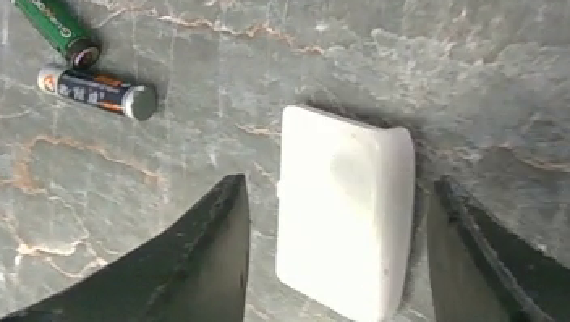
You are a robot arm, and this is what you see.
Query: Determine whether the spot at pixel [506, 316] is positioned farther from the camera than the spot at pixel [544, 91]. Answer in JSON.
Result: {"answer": false}
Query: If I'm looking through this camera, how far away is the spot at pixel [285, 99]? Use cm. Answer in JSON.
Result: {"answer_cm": 18.0}
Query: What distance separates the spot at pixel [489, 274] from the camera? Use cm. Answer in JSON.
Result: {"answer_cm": 9.2}
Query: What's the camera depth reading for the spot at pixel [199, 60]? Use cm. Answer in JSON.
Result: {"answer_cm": 19.4}
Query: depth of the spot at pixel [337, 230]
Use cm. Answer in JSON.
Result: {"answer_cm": 17.0}
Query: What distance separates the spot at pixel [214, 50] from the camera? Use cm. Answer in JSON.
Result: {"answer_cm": 19.0}
